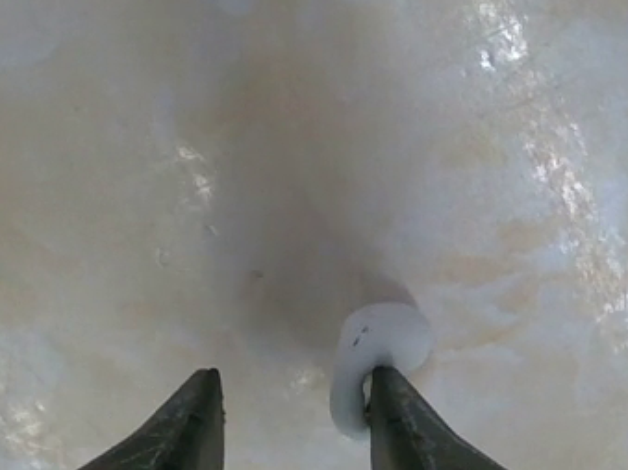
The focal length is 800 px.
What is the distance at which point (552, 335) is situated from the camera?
159 mm

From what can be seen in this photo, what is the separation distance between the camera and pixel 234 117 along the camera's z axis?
14.9 centimetres

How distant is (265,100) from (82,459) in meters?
0.09

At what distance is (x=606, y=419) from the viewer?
164 millimetres

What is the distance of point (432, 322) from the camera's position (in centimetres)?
15.9

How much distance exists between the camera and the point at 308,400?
16.5 cm

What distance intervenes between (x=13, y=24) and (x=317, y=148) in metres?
0.06

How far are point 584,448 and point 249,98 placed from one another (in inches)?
3.94

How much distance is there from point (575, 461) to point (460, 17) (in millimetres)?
95

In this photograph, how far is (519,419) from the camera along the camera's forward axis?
0.541ft

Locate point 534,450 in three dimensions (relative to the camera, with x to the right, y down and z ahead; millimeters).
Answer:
(47, 46, 167)

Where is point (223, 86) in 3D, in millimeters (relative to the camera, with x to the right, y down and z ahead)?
(-16, -27, 147)

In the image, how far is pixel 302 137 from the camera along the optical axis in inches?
5.88

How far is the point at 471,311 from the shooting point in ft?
0.52

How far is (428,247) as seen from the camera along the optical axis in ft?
0.51

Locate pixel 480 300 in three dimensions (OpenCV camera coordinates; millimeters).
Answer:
(33, 13, 157)

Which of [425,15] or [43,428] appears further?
[43,428]

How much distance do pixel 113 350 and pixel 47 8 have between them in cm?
6.7

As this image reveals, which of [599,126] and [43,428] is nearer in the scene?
[599,126]

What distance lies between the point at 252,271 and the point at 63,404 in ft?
0.17
